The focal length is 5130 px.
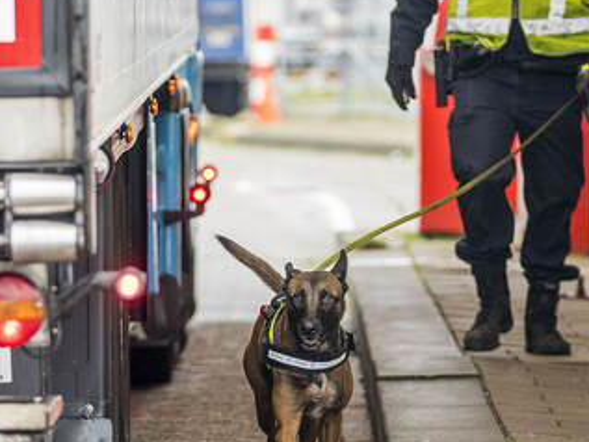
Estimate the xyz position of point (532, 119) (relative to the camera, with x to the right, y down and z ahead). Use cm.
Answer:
(93, -40, 2009)

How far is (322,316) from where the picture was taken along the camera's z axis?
15116 mm

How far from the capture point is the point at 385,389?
18.7m

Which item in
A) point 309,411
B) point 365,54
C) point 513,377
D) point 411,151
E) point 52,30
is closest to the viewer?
point 52,30

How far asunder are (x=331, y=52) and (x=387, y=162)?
1996cm

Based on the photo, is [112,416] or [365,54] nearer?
[112,416]

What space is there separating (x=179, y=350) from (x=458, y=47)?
4.36m

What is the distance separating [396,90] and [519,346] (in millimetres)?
1447

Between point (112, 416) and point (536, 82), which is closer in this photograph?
point (112, 416)

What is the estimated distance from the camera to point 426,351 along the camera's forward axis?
20518mm

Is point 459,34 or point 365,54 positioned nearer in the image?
point 459,34

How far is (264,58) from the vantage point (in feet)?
241

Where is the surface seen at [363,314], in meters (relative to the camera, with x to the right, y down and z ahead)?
(0.32, 0.43, 23.66)

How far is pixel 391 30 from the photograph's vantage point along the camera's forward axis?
20.0 m

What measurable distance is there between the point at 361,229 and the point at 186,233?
15065 millimetres

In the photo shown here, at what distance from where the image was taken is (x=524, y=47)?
19846mm

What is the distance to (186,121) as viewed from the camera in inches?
808

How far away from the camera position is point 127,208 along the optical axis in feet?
53.1

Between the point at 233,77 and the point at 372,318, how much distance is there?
45.9 m

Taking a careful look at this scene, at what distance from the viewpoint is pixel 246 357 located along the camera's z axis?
53.4ft

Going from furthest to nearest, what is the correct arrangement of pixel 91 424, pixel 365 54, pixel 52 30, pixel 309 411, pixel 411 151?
pixel 365 54
pixel 411 151
pixel 309 411
pixel 91 424
pixel 52 30

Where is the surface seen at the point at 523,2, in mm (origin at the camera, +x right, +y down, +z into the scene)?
(877, -838, 19723)

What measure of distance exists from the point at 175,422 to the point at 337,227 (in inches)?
666
